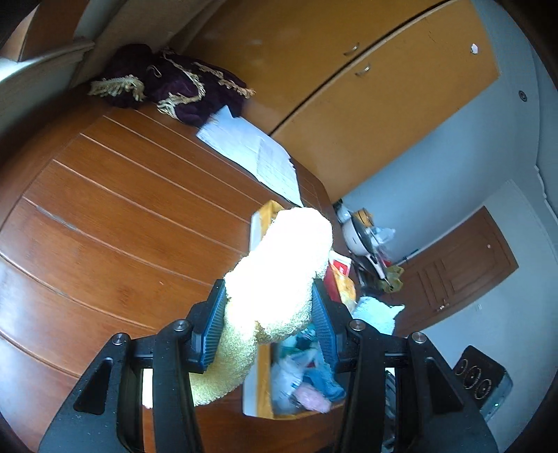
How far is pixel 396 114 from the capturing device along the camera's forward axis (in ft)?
1.908

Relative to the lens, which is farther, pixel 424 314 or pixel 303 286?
pixel 424 314

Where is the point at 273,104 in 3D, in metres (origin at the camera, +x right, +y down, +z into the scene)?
(0.015, -0.382, 0.586)

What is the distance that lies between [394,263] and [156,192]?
8.804 ft

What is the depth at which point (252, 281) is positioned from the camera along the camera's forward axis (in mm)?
109

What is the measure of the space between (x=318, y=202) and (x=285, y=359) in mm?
511

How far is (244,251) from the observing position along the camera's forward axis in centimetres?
30.1

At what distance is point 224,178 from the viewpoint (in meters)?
0.362

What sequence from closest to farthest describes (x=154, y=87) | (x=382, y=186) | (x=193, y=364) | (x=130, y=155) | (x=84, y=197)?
(x=193, y=364) → (x=84, y=197) → (x=130, y=155) → (x=154, y=87) → (x=382, y=186)

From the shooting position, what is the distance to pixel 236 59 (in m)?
0.461

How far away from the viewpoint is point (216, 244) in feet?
0.889

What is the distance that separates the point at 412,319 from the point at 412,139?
2421mm

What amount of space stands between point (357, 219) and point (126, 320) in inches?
54.95

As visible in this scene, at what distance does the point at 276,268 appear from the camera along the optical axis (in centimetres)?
11.0

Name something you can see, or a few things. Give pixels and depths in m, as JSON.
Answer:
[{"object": "yellow towel", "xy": [279, 275], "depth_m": 0.108}]

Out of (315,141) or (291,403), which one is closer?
(291,403)

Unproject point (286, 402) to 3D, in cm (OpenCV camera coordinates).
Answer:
(1.9, 18.5, 17.2)

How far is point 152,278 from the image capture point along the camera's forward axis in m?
0.185
